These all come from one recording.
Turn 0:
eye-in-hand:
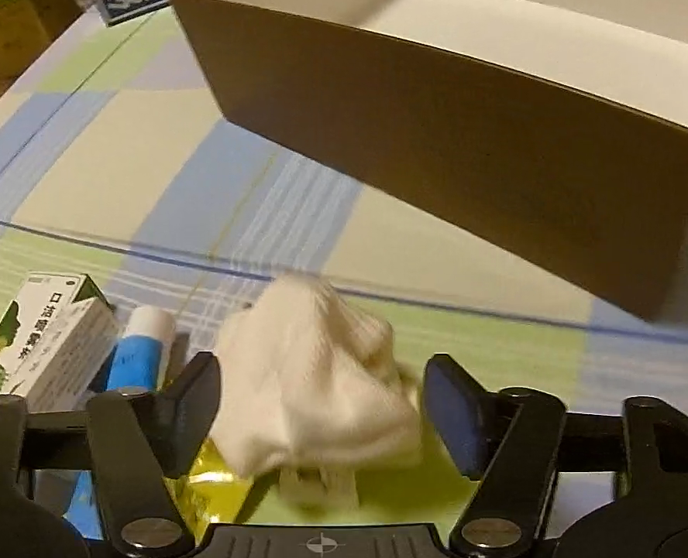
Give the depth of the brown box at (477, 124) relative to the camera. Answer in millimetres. 242
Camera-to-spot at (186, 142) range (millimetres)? 434
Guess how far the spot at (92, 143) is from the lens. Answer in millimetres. 470
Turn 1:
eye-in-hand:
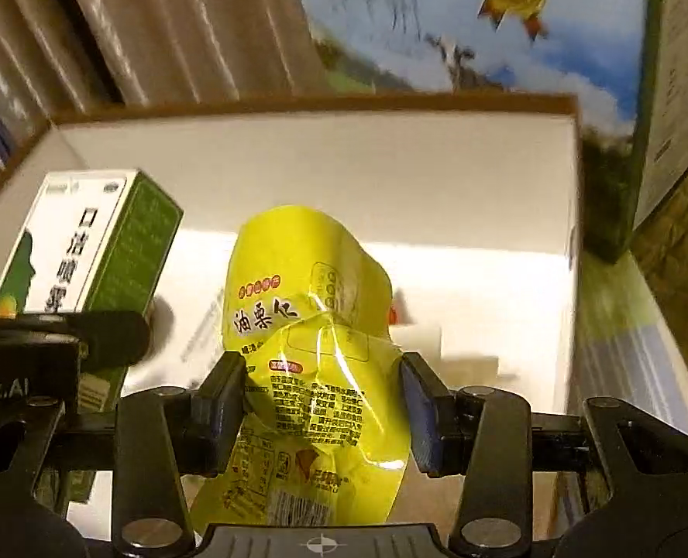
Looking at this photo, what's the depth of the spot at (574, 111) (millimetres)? 239
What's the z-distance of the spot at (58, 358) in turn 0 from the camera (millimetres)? 268
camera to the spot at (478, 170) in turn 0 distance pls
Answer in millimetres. 267
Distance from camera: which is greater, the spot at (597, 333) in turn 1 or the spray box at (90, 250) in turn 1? spot at (597, 333) in turn 1
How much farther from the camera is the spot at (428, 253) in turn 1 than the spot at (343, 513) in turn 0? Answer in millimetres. 114
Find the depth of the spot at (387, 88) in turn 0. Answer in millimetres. 266
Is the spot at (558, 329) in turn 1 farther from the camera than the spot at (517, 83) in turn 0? yes
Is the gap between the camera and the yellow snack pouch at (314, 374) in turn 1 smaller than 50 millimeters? no
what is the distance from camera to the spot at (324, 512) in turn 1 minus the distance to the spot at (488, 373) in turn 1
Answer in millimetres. -146
